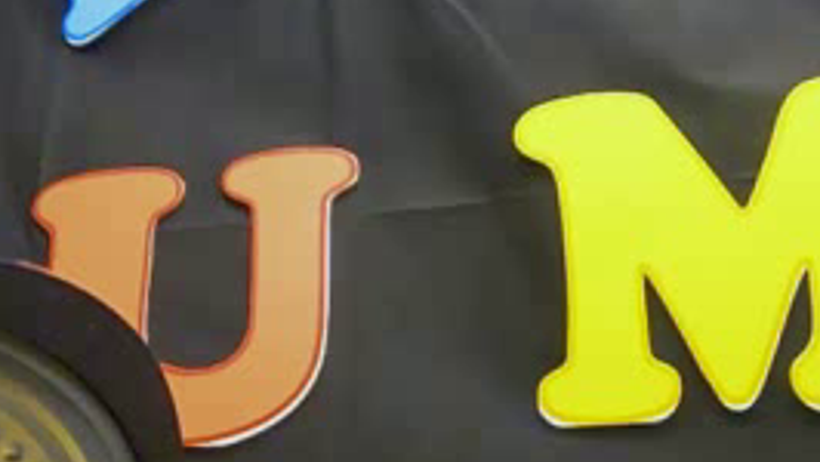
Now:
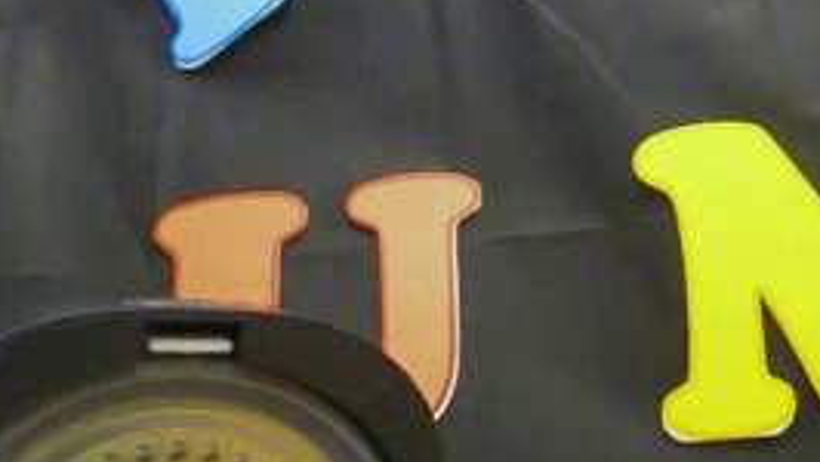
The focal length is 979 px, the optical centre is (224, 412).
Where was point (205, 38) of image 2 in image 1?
[95, 14]
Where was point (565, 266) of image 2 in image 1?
[443, 242]
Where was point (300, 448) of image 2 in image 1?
[21, 401]
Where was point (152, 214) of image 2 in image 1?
[33, 189]
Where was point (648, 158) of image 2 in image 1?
[529, 130]
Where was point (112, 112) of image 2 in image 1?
[3, 89]
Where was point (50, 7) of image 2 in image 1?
out of view
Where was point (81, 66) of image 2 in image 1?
out of view
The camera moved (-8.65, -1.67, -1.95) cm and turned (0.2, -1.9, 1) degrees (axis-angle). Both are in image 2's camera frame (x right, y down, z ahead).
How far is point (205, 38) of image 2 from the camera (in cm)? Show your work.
Match in image 1: (95, 14)
Lens distortion: too large to triangulate
Estimated depth ≈ 94.0 cm
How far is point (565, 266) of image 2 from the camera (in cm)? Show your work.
Match in image 1: (443, 242)
Lens distortion: too large to triangulate
Estimated depth ≈ 75.6 cm
